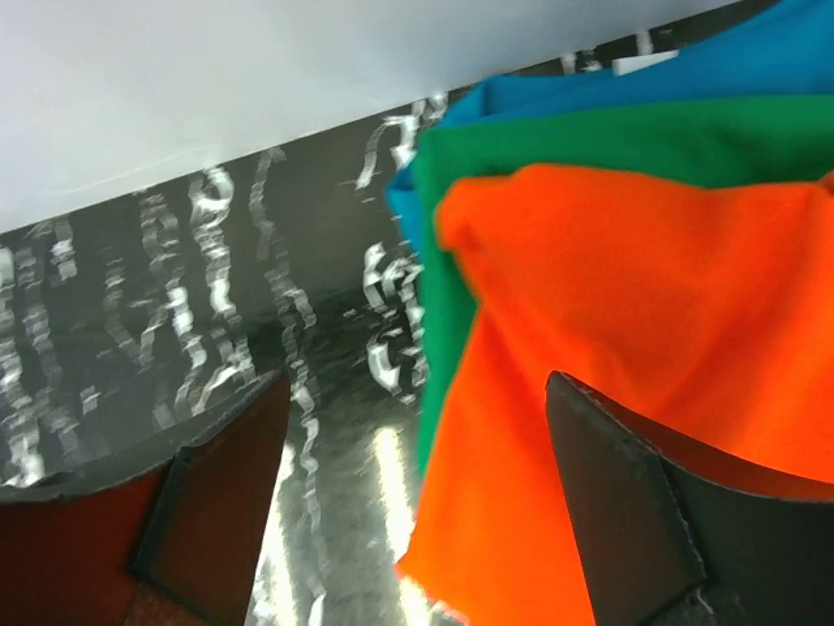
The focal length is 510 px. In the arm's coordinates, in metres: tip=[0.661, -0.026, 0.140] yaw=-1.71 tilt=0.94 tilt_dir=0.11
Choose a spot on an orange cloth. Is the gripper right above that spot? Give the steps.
Orange cloth: pixel (682, 299)
Where the gripper would land: (459, 372)
Error right in the picture ≈ 0.075 m
Error up in the picture ≈ 0.025 m
Picture right, in the arm's axes = (cos(yaw), sin(yaw)) = (cos(-1.71), sin(-1.71)) = (-0.139, -0.990)
Picture up, in the arm's axes = (-sin(yaw), cos(yaw)) = (0.990, -0.139)
Move = error right · picture right + error up · picture up = 0.075 · (-0.139, -0.990) + 0.025 · (0.990, -0.139) = (0.014, -0.078) m
Goal = tip + move = (0.661, -0.026) + (0.014, -0.078) = (0.675, -0.104) m
Distance to move = √(0.014² + (-0.078)²) = 0.079 m
Lined up (within 0.02 m)? 0.079 ≥ 0.02, so no
